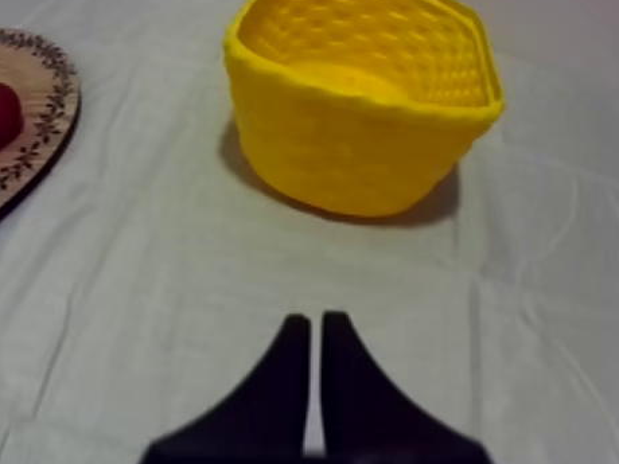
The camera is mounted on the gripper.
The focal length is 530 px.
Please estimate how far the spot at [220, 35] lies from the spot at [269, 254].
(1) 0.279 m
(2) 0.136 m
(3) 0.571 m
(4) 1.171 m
(1)
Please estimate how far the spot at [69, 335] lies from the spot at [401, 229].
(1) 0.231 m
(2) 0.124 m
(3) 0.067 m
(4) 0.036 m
(1)
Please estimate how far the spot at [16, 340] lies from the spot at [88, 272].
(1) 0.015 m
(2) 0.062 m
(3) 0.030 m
(2)
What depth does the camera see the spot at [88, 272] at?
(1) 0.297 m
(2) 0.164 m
(1)
